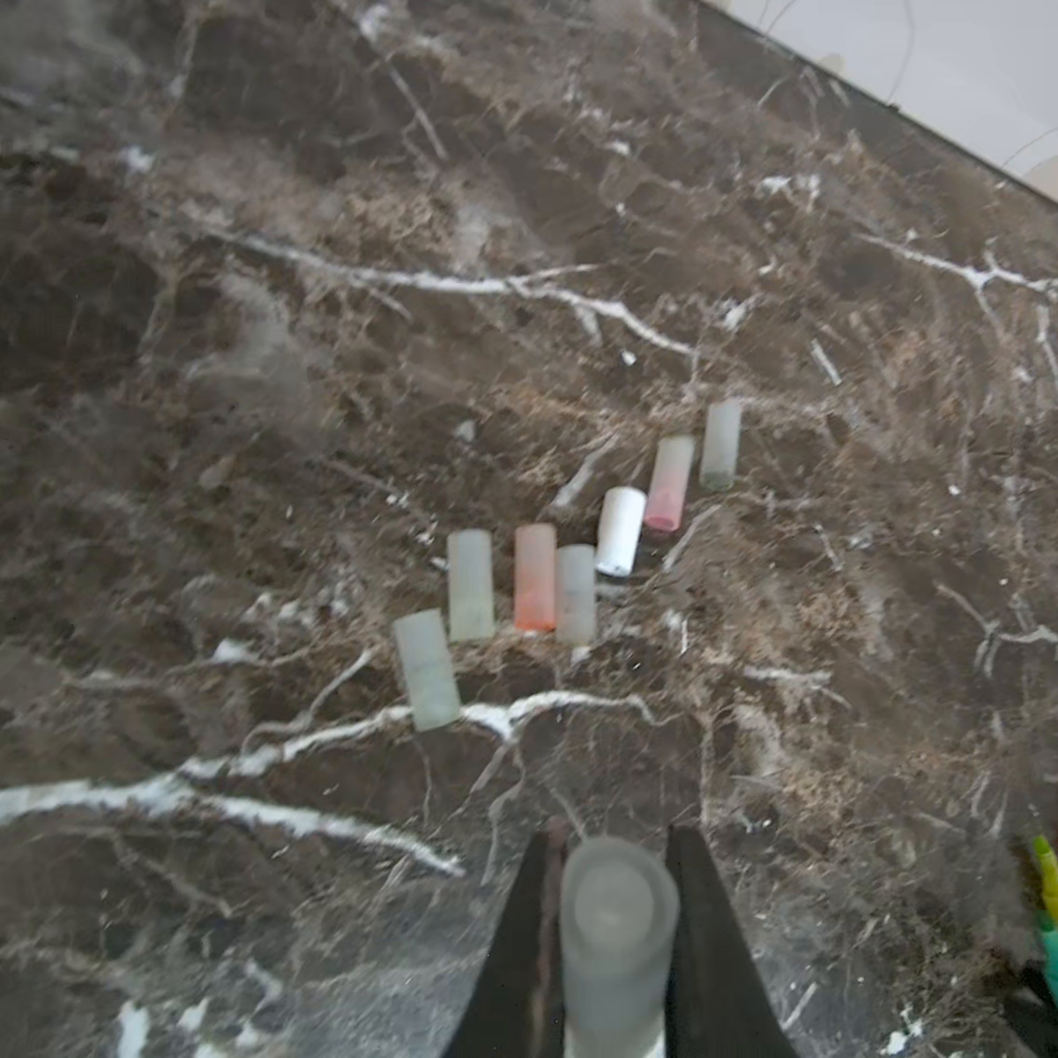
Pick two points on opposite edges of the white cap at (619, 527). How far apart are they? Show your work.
True size ~ 3.4 cm
Endpoints: (610, 576), (628, 487)
Size in the image = sqrt((628 - 610)**2 + (576 - 487)**2) = 91 px
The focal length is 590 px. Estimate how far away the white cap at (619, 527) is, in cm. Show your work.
Depth = focal length * true size / size in the image = 590 * 3.4 / 91 = 22.0 cm
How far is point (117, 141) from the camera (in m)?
0.203
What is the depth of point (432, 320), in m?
0.235
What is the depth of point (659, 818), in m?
0.230
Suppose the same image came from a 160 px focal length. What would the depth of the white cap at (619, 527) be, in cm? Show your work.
Depth = focal length * true size / size in the image = 160 * 3.4 / 91 = 6.0 cm
